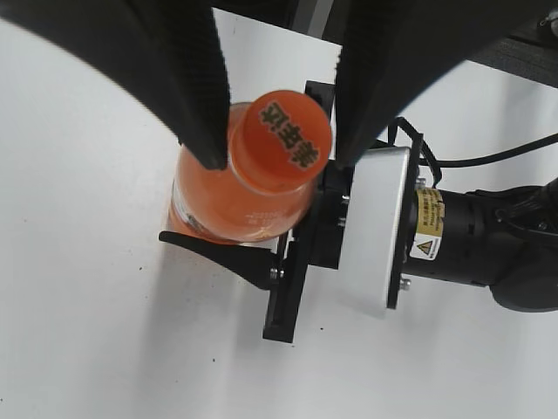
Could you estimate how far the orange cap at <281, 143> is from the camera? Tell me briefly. It's about 12.5 centimetres away.
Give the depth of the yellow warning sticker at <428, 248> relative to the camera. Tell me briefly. Its depth is about 24.4 centimetres.
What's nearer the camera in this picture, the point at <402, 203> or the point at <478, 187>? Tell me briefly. That would be the point at <402, 203>.
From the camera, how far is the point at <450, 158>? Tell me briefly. It's about 42.6 centimetres away.
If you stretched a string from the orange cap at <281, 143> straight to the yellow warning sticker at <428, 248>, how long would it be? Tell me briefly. Close to 15.1 centimetres.
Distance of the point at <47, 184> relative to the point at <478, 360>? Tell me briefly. About 41.5 centimetres.
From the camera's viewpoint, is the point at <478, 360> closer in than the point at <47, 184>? No
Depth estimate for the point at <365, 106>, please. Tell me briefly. Maybe 8.6 centimetres.
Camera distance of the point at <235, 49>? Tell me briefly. It's about 38.2 centimetres away.
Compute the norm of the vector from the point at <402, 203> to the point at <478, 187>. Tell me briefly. Somewhere around 29.4 centimetres.
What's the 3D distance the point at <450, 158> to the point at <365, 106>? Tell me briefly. I'd say 37.6 centimetres.
